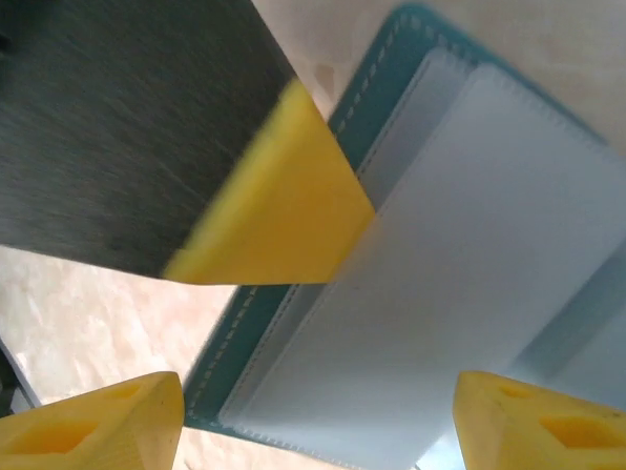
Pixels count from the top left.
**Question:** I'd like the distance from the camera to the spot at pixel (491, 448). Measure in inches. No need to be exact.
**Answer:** The camera is 3 in from the spot at pixel (491, 448).

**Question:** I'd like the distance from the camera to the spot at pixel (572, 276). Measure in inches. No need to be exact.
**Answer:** The camera is 4 in from the spot at pixel (572, 276).

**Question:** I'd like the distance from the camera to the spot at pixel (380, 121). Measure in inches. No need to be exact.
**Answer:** The camera is 3 in from the spot at pixel (380, 121).

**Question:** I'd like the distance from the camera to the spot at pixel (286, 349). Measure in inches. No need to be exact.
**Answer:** The camera is 4 in from the spot at pixel (286, 349).

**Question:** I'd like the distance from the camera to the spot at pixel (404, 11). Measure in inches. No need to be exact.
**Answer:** The camera is 3 in from the spot at pixel (404, 11).

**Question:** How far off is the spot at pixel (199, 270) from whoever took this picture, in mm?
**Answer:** The depth is 62 mm.

